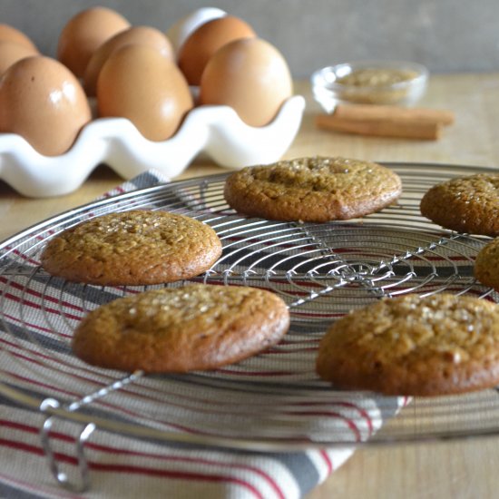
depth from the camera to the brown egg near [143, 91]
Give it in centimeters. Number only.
61.9
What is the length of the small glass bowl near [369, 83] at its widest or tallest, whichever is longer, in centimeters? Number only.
6.7
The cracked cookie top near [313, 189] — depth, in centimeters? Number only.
53.0
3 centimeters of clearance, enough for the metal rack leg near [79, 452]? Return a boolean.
true
